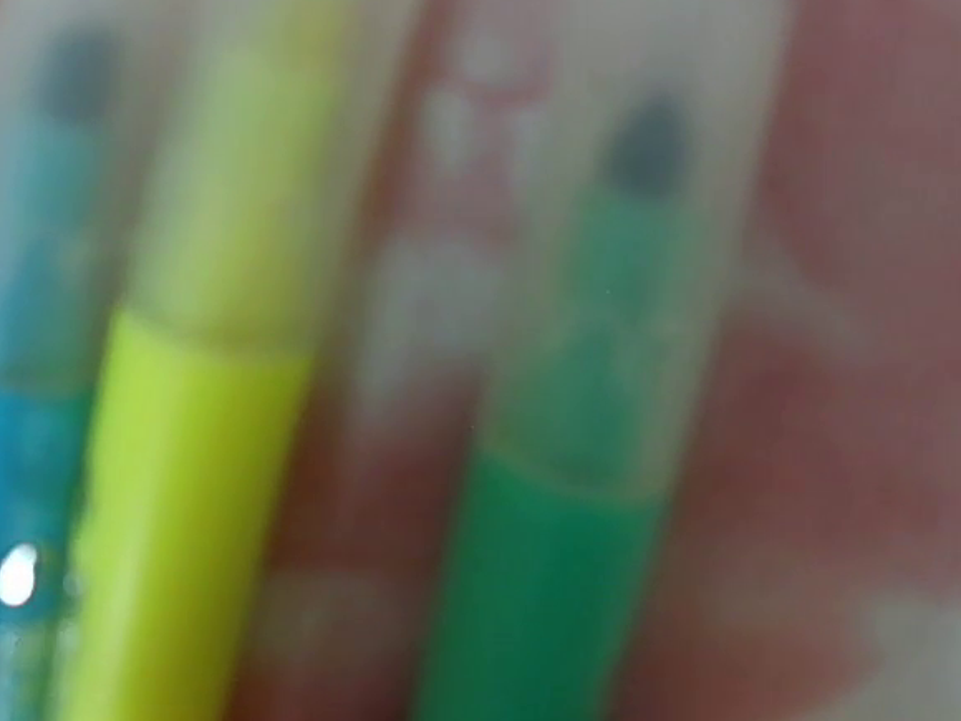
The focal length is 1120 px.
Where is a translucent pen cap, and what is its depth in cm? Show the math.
Position in the image: (666, 65)
Endpoints: (534, 203), (737, 248)
Span in pixels = sqrt((737 - 534)**2 + (248 - 203)**2) = 208 px
Real span ~ 1.5 cm
Depth = focal length * real span / span in pixels = 1120 * 1.5 / 208 = 8.1 cm
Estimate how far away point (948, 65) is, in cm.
7.9
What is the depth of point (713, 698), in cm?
9.1
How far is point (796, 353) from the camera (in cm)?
8.4
